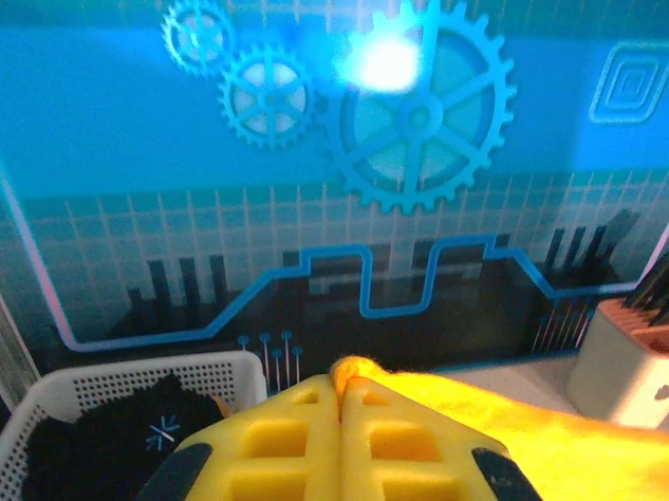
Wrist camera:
Q1. What's the z-distance of the point at <496, 115> from the camera (centimeters)?
A1. 58.6 centimetres

Q2. What's the z-distance of the point at <620, 190> from the camera (centimeters)?
A2. 69.9 centimetres

Q3. What's the z-distance of the point at <547, 387> from the camera (centimeters)?
A3. 78.6 centimetres

